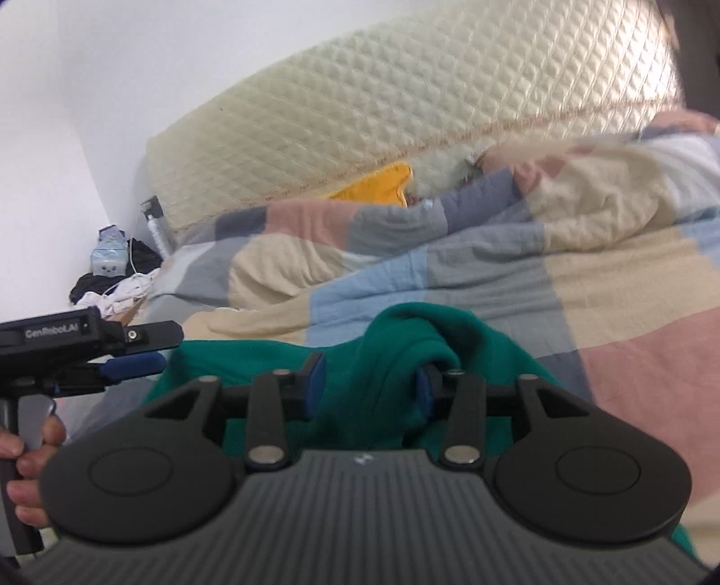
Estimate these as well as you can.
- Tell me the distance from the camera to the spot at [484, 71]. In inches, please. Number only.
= 26.2
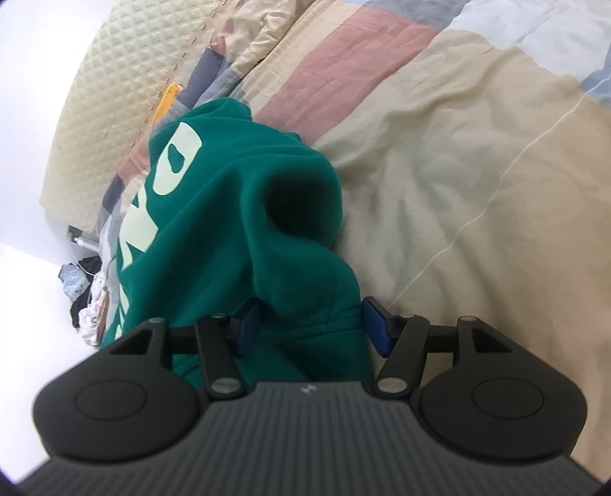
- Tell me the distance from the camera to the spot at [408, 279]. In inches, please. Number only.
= 5.8
